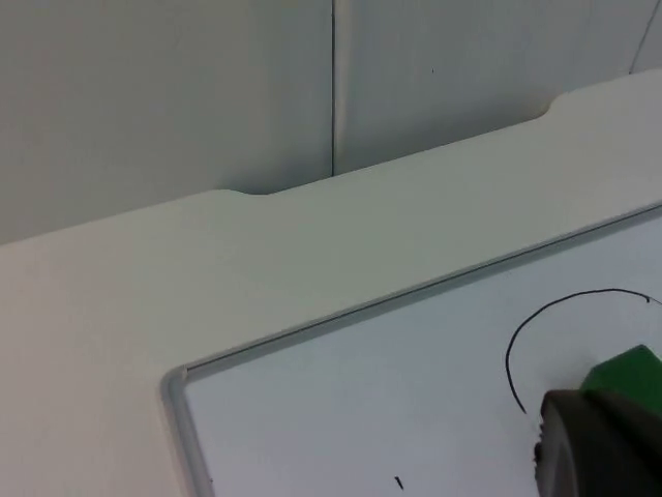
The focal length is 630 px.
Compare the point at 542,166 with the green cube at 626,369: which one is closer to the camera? green cube at 626,369
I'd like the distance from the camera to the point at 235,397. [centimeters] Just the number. 48.2
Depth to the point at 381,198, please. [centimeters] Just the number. 63.9
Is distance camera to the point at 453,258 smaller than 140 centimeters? yes
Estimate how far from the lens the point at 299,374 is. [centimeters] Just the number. 49.6
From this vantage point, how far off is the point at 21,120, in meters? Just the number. 0.520
